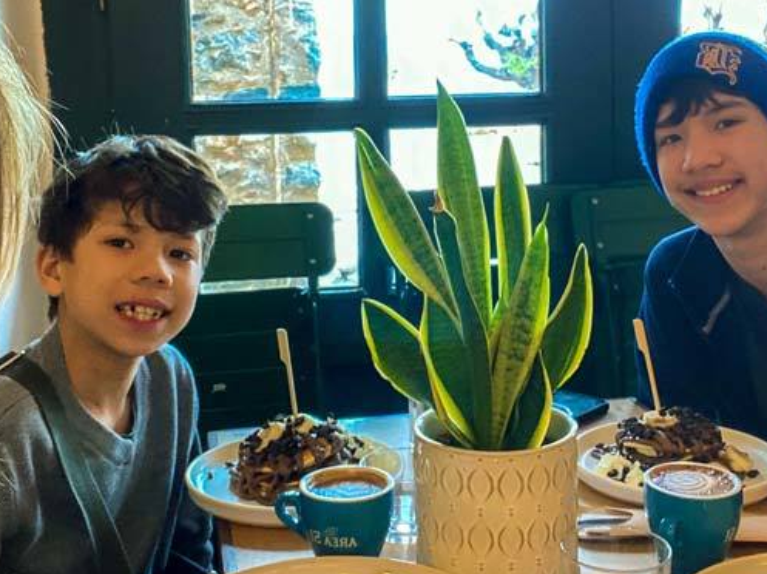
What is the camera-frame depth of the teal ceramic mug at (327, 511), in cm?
122.2
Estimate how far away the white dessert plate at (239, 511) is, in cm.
154.1
